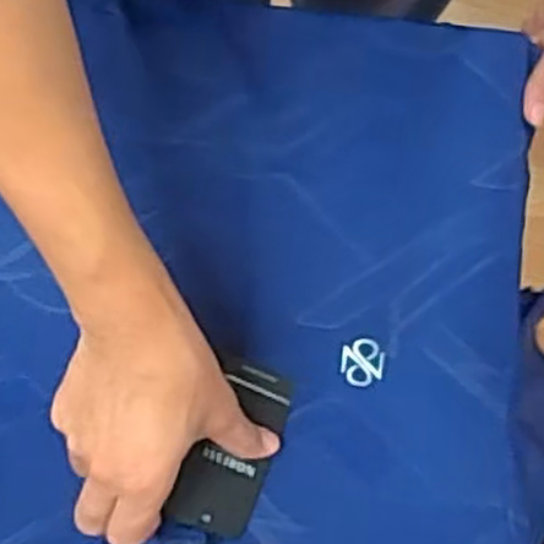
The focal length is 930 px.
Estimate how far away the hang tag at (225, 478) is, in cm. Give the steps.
Endpoints: (266, 371), (199, 532)
True span ~ 10.9 cm
Span in the image = sqrt((266 - 199)**2 + (532 - 371)**2) = 174 px
Distance from the camera = focal length * true span / span in the image = 930 * 10.9 / 174 = 58.3 cm
